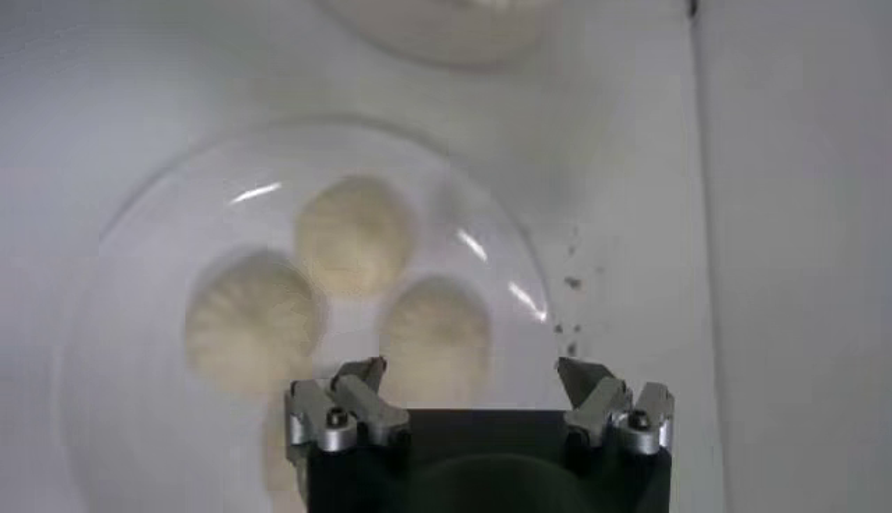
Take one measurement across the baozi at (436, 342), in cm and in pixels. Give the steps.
Physical span ≈ 7.9 cm
Edges: (381, 342), (489, 342)
Apparent span = 489 - 381 = 108 px
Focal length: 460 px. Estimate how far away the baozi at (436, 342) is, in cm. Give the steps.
Distance from the camera = focal length × physical span / apparent span = 460 × 7.9 / 108 = 33.6 cm
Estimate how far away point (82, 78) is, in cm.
30.1
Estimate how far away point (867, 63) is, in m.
0.316
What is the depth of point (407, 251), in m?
0.331
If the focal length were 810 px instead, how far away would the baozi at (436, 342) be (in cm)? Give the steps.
Distance from the camera = focal length × physical span / apparent span = 810 × 7.9 / 108 = 59.2 cm
